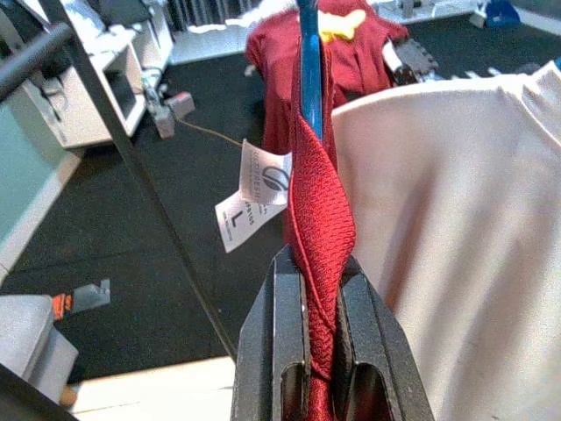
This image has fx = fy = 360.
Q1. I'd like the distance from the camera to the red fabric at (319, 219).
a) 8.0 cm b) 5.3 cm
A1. a

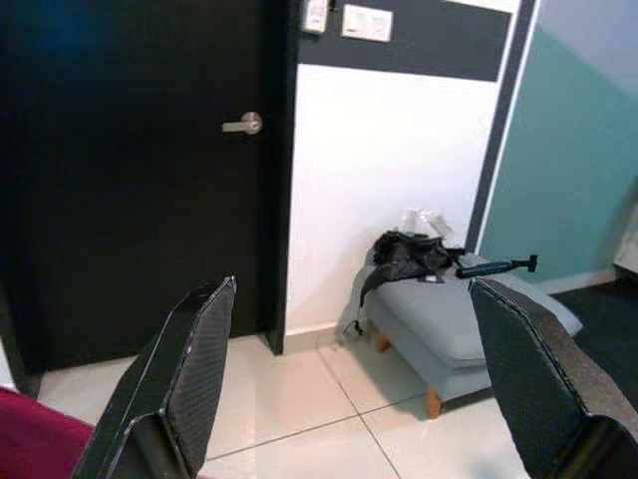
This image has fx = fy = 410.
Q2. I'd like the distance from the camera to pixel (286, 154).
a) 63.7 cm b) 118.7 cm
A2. b

